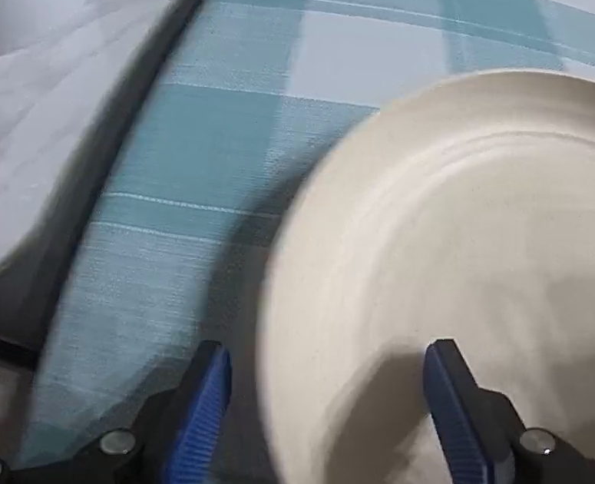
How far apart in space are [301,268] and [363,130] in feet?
0.159

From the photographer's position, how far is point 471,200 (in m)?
0.151

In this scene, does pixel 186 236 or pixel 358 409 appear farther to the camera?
pixel 186 236

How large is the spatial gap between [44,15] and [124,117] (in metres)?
0.142

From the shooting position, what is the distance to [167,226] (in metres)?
0.166

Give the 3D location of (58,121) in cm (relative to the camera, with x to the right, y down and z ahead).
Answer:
(-17.7, -8.7, 30.9)

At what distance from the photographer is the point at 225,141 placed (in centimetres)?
18.6

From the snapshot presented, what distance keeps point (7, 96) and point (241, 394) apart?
33.8 cm

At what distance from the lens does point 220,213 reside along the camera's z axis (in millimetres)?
168

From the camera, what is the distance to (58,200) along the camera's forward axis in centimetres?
28.3

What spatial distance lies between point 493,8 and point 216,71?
17.6 cm

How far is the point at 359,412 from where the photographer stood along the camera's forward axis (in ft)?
0.379

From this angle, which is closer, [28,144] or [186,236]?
[186,236]

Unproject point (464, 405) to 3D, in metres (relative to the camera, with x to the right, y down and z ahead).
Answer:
(0.033, 0.033, 0.087)

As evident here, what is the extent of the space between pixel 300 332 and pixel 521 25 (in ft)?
0.776

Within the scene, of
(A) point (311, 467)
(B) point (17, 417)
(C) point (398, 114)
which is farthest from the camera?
(B) point (17, 417)

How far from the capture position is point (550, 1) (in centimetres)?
26.1

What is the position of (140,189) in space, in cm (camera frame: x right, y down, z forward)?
(-6.1, -2.0, 17.4)

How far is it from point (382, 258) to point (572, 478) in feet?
0.287

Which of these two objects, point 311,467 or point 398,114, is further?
point 398,114

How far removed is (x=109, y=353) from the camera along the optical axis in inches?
5.57

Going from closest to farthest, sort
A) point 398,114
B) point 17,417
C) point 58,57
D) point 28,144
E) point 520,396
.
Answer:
point 520,396, point 398,114, point 28,144, point 58,57, point 17,417

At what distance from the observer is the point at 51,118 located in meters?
0.311
